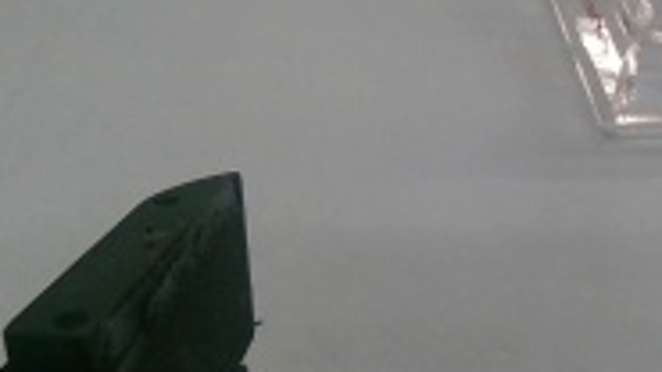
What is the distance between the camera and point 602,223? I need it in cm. 17.5
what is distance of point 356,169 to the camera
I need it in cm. 19.0
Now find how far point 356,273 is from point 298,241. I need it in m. 0.016
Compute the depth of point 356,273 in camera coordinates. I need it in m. 0.168
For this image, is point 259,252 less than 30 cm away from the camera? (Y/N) Y
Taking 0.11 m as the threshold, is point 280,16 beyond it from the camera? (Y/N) Y
